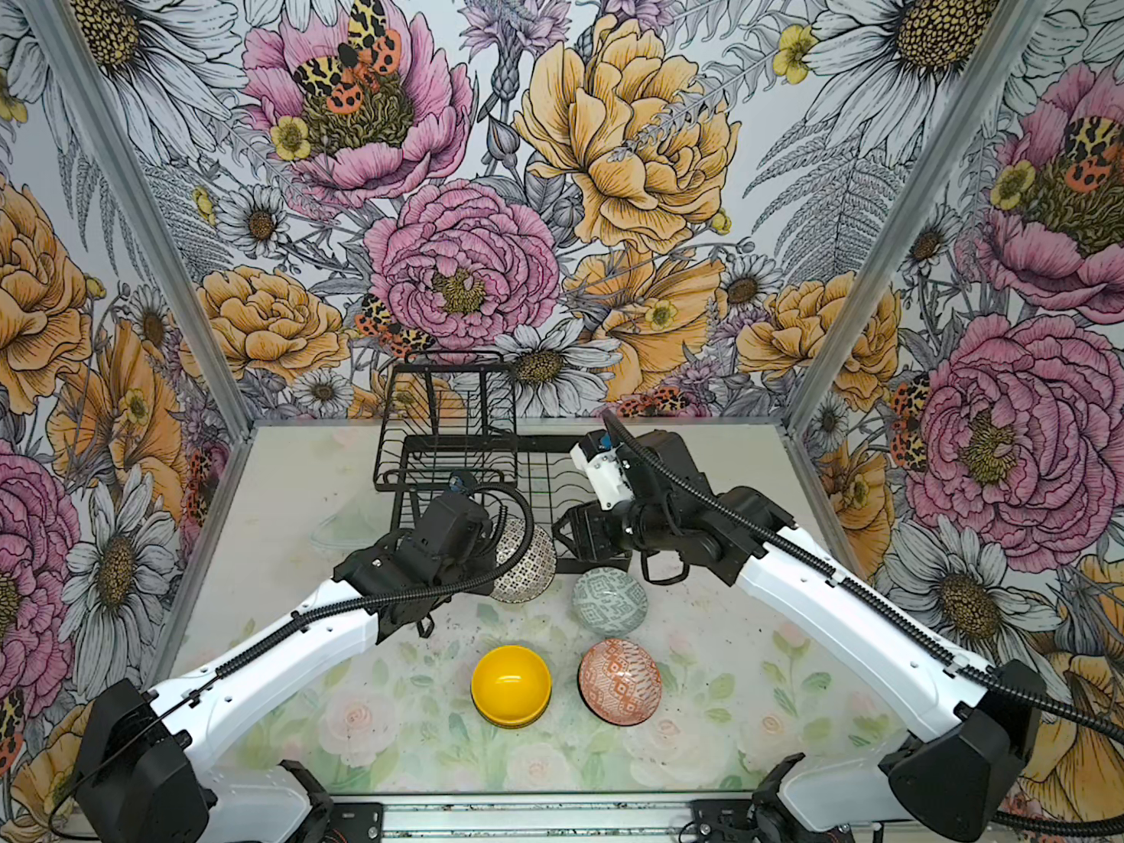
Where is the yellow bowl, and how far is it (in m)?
(512, 684), 0.841 m
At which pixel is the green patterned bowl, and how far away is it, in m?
(610, 602), 0.958 m
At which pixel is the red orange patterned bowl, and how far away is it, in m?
(619, 681), 0.864 m
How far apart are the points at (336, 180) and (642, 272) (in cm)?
52.5
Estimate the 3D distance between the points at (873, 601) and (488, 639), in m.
0.583
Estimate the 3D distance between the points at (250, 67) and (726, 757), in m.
1.158
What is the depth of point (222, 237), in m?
0.961
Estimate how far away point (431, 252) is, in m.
0.988
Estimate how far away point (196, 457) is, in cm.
109.8
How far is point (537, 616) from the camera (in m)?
0.955
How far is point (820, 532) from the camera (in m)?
1.077
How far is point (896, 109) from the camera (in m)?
0.826
